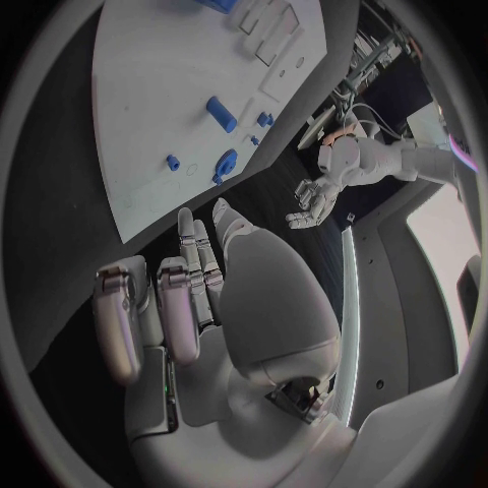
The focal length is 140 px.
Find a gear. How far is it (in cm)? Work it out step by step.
Pixel: (226, 162)
Opposite edges: (216, 174), (236, 154)
Span in the image = sqrt((236 - 216)^2 + (174 - 154)^2) = 28 px
Real span: about 5.9 cm
Depth = focal length * real span / span in the image = 140 * 5.9 / 28 = 29.5 cm
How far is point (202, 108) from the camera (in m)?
0.12
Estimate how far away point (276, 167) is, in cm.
159.0
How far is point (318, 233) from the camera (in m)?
1.64
